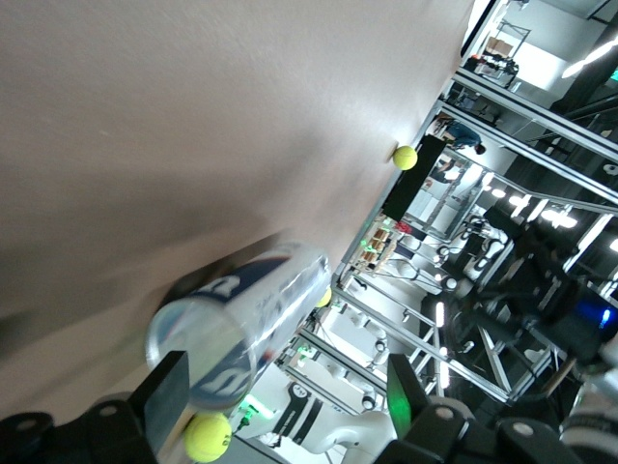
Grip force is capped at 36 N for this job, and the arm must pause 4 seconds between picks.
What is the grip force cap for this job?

The grip force is capped at 36 N.

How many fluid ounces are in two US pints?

Two US pints contain 32 US fluid ounces.

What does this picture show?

A tilted view from a gripper shows a clear plastic tennis ball container and some yellow-green balls on a plain tabletop, with robot arms and metal frames in the background.

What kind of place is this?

A robotics lab or workshop

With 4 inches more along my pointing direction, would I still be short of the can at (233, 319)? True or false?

false

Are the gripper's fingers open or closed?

The gripper is open, with a wide gap between its fingers.

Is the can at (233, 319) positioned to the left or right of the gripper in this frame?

left

